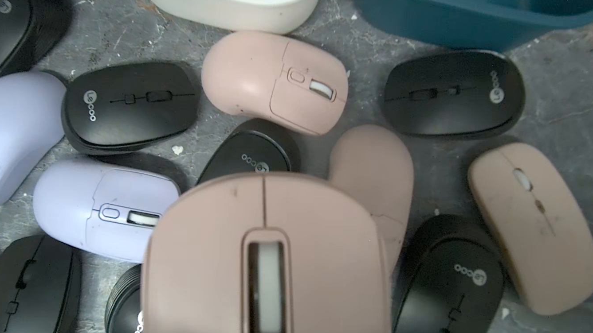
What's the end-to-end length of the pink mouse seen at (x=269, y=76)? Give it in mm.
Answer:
Measured end to end, the pink mouse seen at (x=269, y=76) is approximately 107 mm.
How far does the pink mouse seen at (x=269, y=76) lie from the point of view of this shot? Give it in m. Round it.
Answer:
In this image, the depth of the pink mouse seen at (x=269, y=76) is roughly 0.20 m.
